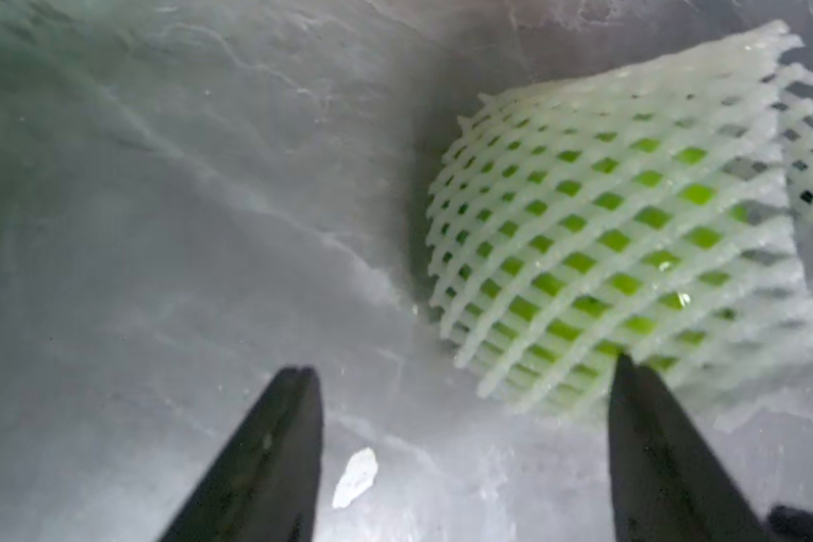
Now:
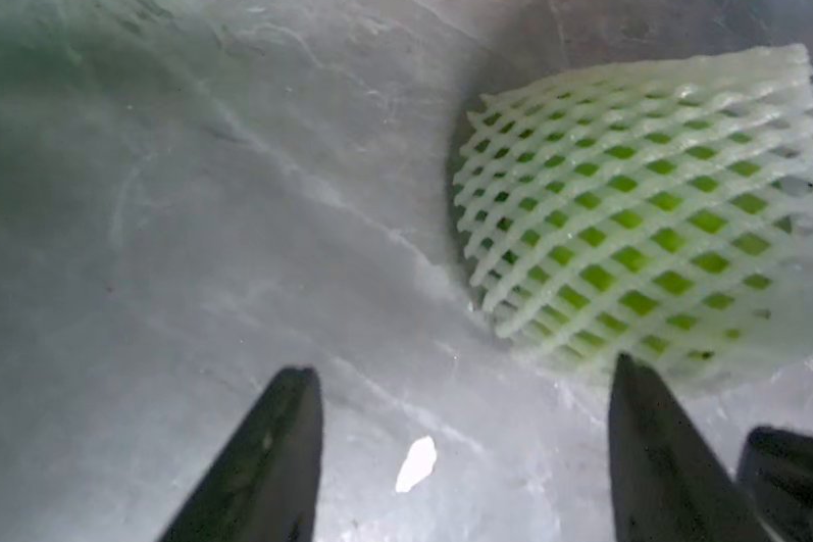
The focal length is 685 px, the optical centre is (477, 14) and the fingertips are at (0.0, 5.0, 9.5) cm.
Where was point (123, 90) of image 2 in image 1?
[15, 101]
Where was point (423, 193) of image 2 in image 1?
[361, 193]
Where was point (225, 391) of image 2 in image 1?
[138, 415]
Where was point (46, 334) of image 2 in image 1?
out of view
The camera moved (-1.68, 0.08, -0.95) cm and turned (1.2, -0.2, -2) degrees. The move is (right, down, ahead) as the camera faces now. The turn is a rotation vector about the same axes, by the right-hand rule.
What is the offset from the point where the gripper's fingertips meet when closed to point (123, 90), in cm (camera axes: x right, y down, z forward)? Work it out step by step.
In image 1: (15, 101)
Lens distortion: small
With the camera's turn undone = (15, 101) rotated by (-1.2, 0.2, 2) degrees = (14, 99)
Parallax in x = 14 − 123 = -109 px
Pixels from centre = 14 − 477 = -463 px
Depth = (focal length × move right − pixels from centre × move ahead) ÷ parallax = (685 × (-1.68) − (-463) × (-0.95)) ÷ (-109) = (-1150.8 − 439.85) ÷ (-109) = -1590.65 ÷ (-109) = 14.6 cm
Right of the camera = (x − centre x) × depth ÷ focal length = (123 − 477) × 14.6 ÷ 685 = -7.5 cm
Down from the camera = (y − centre y) × depth ÷ focal length = (90 − 14) × 14.6 ÷ 685 = 1.6 cm
From the fingertips = (right, down, depth) − fingertips = (-7.5, 1.6, 14.6) − (0.0, 5.0, 9.5) = (-7.5, -3.4, 5.1) cm
Between the fingers? no
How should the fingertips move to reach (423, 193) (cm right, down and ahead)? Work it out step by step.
In image 1: (361, 193)
Lens distortion: small
With the camera's turn undone = (361, 193) rotated by (-1.2, 0.2, 2) degrees = (356, 204)
Parallax in x = 356 − 423 = -67 px
Pixels from centre = 356 − 477 = -121 px
Depth = (focal length × move right − pixels from centre × move ahead) ÷ parallax = (685 × (-1.68) − (-121) × (-0.95)) ÷ (-67) = (-1150.8 − 114.95) ÷ (-67) = -1265.75 ÷ (-67) = 18.9 cm
Right of the camera ≈ -1.5 cm
Down from the camera ≈ 4.6 cm
From the fingertips = (right, down, depth) − fingertips = (-1.5, 4.6, 18.9) − (0.0, 5.0, 9.5) = (-1.5, -0.4, 9.4) cm
Between the fingers? no
